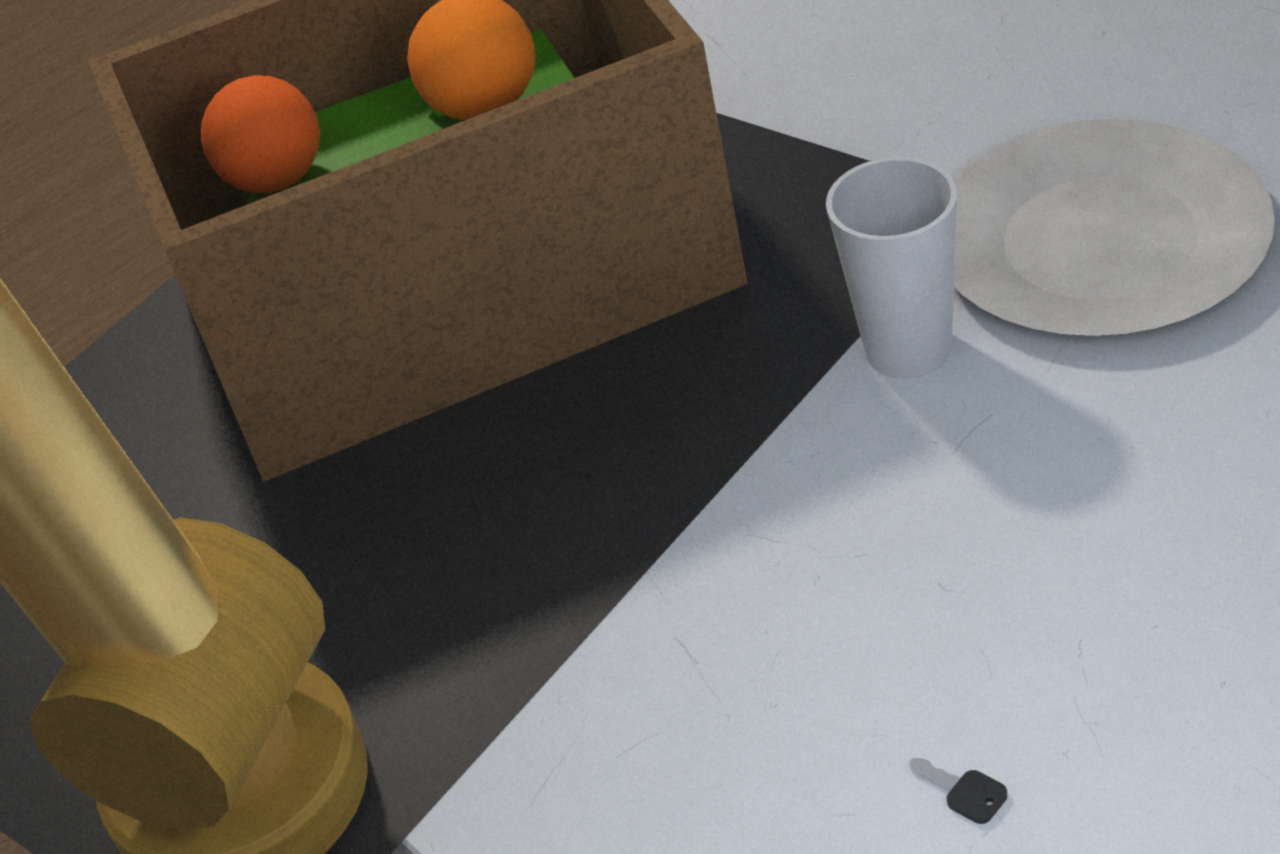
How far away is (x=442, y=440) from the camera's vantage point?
1199mm

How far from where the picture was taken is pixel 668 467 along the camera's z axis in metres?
1.15

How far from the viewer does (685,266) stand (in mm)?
1223

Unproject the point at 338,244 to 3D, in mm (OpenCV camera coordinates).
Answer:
(-158, -95, 1122)

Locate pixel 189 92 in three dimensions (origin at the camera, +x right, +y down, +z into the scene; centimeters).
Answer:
(-26.2, -19.5, 124.9)

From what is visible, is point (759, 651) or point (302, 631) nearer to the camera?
point (302, 631)

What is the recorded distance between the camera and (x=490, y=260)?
116.6 cm

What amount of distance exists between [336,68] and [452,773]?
0.46 m

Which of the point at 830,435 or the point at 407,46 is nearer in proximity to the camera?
the point at 830,435

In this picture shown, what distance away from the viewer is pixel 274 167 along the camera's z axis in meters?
1.18

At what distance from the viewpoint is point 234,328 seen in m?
1.13

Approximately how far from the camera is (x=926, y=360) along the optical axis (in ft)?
3.81

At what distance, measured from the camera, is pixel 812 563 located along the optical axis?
1087 millimetres

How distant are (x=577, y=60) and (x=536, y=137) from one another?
0.736ft

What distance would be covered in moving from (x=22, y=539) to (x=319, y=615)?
165mm

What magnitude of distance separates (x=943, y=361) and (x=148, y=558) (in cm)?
46.5

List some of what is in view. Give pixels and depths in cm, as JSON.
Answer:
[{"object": "cup", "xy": [901, 266], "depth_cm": 110.4}]

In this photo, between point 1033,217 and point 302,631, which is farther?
point 1033,217
